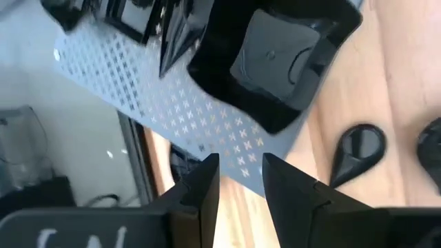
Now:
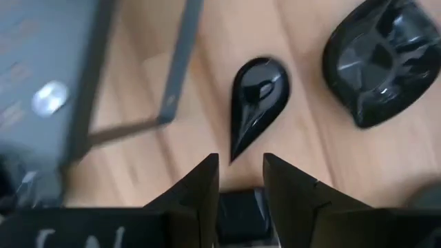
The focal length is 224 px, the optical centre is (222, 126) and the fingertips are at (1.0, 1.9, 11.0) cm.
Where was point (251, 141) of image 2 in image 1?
[346, 180]
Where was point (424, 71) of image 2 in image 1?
out of view
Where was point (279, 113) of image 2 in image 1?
[372, 166]
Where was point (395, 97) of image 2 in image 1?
out of view
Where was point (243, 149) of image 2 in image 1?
[338, 185]
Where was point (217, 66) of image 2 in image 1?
[329, 126]
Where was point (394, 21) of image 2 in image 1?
out of view
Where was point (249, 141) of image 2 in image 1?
[344, 180]
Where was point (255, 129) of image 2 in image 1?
[350, 172]
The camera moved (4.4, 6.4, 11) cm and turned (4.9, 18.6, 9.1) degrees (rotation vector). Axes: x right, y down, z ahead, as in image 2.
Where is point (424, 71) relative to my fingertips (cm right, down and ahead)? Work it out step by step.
Same point in image 1: out of view, so can't triangulate
Depth by eye ≈ 17.4 cm
Right of the camera ≈ 15.9 cm
Down from the camera ≈ -4.3 cm
From the fingertips = (right, down, depth) - fingertips = (15.9, -4.3, 17.4) - (1.0, 1.9, 11.0) = (14.9, -6.2, 6.4) cm
Between the fingers? no
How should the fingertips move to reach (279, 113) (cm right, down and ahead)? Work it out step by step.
Same point in image 1: (372, 166)
Lens distortion: small
Without the rotation = (372, 166) rotated by (-4.9, -18.6, -9.1) degrees = (289, 163)
Disparity in y = 163 - 113 = 50 px
Pixels from centre = 163 - 126 = 37 px
Depth = (focal length * move down - pixels from centre * move ahead) / disparity = (224 * 6.4 - 37 * 11) / 50 = (1433.6 - 407) / 50 = 1026.6 / 50 = 20.5 cm
Right of the camera = (x - centre x) * depth / focal length = (279 - 222) * 20.5 / 224 = 5.2 cm
Down from the camera = (y - centre y) * depth / focal length = (113 - 126) * 20.5 / 224 = -1.2 cm
From the fingertips = (right, down, depth) - fingertips = (5.2, -1.2, 20.5) - (1.0, 1.9, 11.0) = (4.2, -3.1, 9.5) cm
Between the fingers? no
